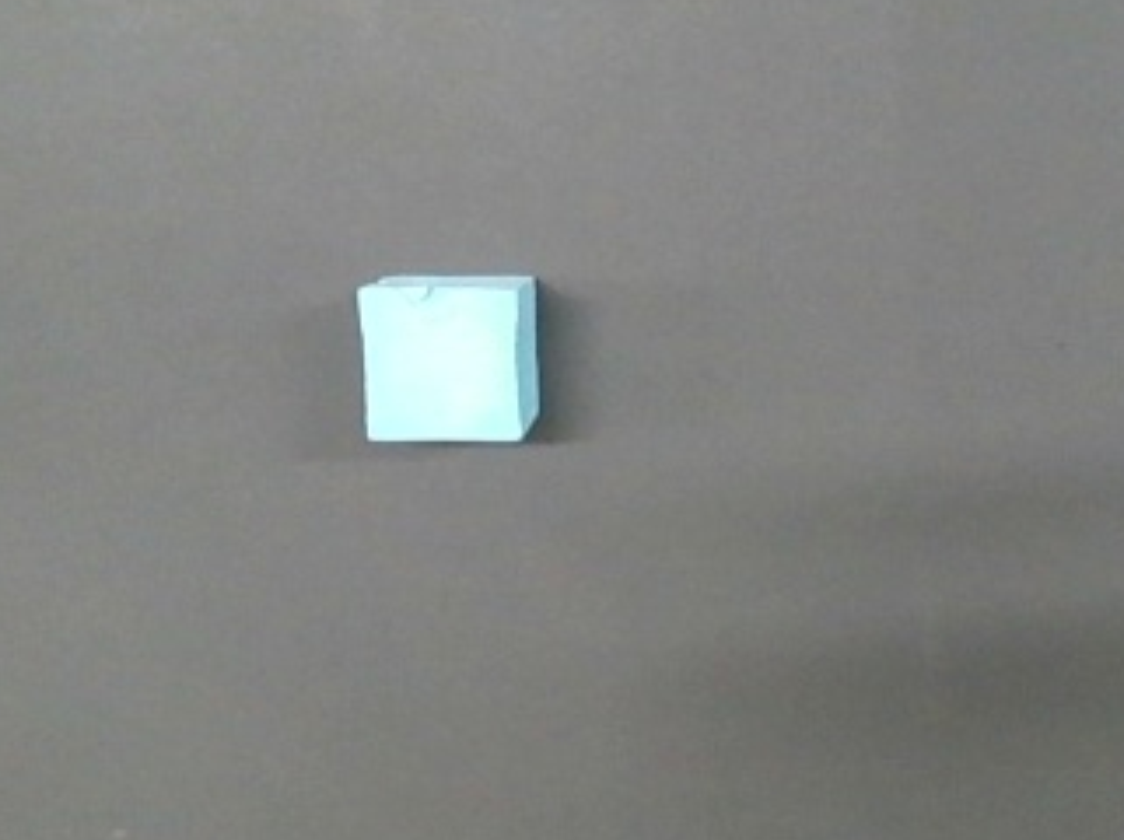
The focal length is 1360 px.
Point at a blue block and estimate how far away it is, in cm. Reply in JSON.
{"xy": [453, 372], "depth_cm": 52.4}
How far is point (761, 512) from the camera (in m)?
0.590
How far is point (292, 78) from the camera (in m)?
0.552
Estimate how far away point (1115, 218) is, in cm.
55.8
